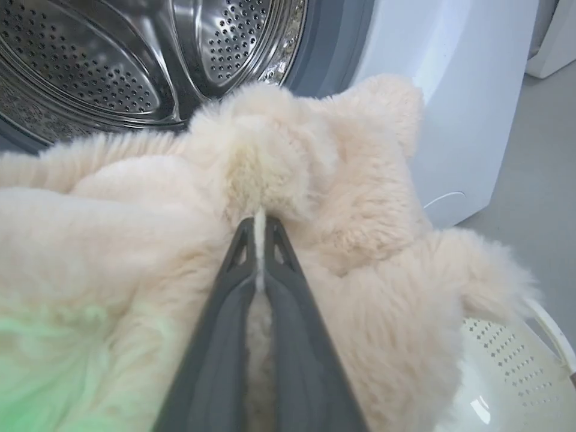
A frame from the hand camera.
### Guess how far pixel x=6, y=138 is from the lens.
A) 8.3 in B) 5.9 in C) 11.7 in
A

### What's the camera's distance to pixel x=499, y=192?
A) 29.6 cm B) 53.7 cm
B

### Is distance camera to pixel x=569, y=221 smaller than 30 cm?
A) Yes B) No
B

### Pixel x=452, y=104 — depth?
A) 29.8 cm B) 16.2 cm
A

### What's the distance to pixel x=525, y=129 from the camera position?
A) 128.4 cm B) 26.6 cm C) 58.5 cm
C

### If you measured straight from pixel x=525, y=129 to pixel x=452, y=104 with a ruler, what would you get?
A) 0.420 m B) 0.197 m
A

